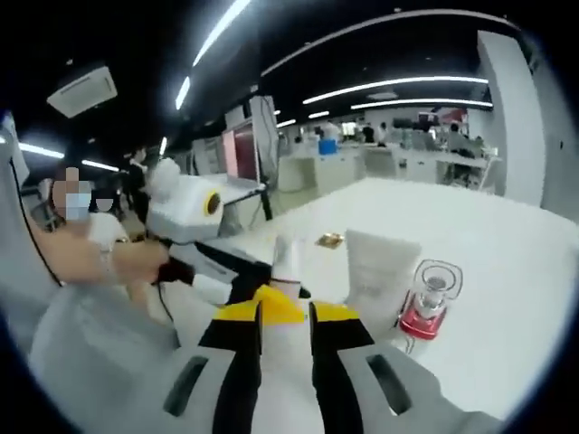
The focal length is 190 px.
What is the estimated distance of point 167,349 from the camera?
226 millimetres

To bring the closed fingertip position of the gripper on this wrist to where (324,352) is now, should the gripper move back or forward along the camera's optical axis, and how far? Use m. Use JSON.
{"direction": "back", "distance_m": 0.065}

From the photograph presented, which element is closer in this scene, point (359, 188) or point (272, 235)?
point (272, 235)

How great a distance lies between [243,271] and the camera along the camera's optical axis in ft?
0.641

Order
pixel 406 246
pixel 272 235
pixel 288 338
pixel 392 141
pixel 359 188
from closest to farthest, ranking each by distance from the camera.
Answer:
pixel 406 246 < pixel 288 338 < pixel 272 235 < pixel 359 188 < pixel 392 141

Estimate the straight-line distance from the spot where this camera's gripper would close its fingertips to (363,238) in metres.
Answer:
0.061

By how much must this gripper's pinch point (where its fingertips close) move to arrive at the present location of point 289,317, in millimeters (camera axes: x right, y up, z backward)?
(-8, -28, -17)

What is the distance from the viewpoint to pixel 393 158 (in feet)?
5.430

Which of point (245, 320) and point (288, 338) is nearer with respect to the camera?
point (245, 320)

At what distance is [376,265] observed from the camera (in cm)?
12.8

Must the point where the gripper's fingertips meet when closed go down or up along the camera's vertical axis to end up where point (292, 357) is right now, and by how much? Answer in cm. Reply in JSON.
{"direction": "down", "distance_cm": 13.9}

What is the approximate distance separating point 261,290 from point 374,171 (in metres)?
2.105

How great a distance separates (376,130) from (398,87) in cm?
130.9

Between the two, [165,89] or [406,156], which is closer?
[406,156]

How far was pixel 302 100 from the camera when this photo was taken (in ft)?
13.807

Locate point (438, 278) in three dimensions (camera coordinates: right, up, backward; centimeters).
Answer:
(10.6, -4.3, -9.8)

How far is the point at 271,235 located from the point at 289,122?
4.725m

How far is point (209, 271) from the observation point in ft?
0.486

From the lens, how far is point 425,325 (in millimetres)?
98

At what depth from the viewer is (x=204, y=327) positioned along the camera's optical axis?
0.281 m

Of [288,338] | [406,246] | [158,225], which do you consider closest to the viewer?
[406,246]

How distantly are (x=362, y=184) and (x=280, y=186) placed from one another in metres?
2.920

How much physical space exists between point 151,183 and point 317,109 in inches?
198.50

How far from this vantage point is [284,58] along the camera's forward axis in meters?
2.656

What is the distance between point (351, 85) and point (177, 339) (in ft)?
16.611

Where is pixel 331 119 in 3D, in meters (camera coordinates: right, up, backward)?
(1.154, 2.507, -4.357)

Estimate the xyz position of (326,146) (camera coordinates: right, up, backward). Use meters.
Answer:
(0.651, 1.162, -2.950)
